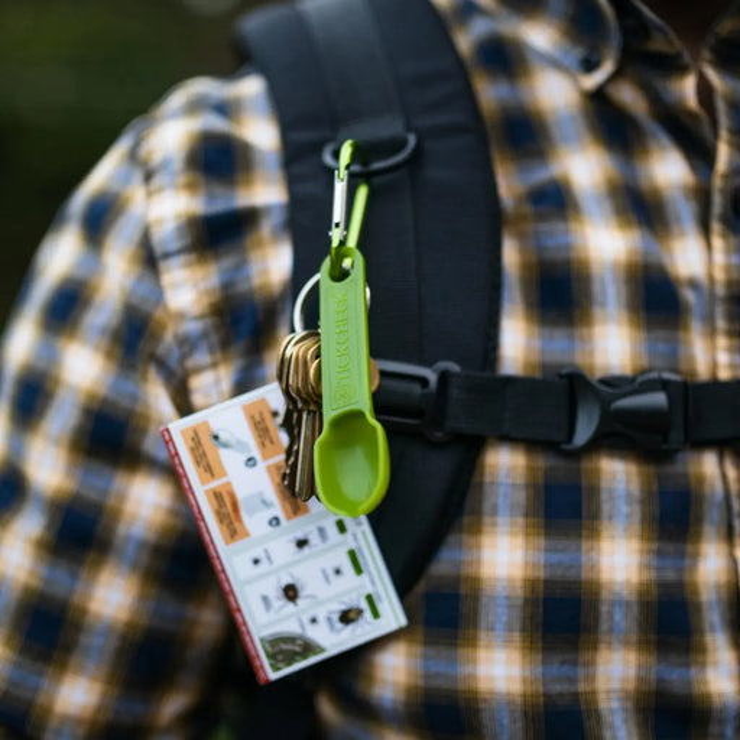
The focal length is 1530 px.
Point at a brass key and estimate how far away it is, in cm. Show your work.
Location: (291, 403)
Endpoints: (289, 490), (292, 334)
Apparent span = sqrt((292 - 289)**2 + (490 - 334)**2) = 156 px
Actual span ~ 5.3 cm
Depth = focal length * actual span / apparent span = 1530 * 5.3 / 156 = 52.0 cm
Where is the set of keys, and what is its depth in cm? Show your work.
Location: (301, 408)
Endpoints: (301, 331), (301, 499)
Apparent span = 499 - 331 = 168 px
Actual span ~ 5.6 cm
Depth = focal length * actual span / apparent span = 1530 * 5.6 / 168 = 51.0 cm
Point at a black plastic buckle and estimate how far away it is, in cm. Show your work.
Location: (627, 411)
Endpoints: (571, 408), (685, 415)
Apparent span = sqrt((685 - 571)**2 + (415 - 408)**2) = 114 px
Actual span ~ 4.0 cm
Depth = focal length * actual span / apparent span = 1530 * 4.0 / 114 = 53.7 cm
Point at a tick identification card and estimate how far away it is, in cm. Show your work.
Location: (278, 542)
Endpoints: (203, 412), (341, 649)
Apparent span = sqrt((341 - 203)**2 + (649 - 412)**2) = 274 px
Actual span ~ 9.7 cm
Depth = focal length * actual span / apparent span = 1530 * 9.7 / 274 = 54.2 cm
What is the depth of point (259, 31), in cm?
58.8
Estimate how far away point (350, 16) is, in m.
0.584
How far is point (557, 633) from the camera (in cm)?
53.7
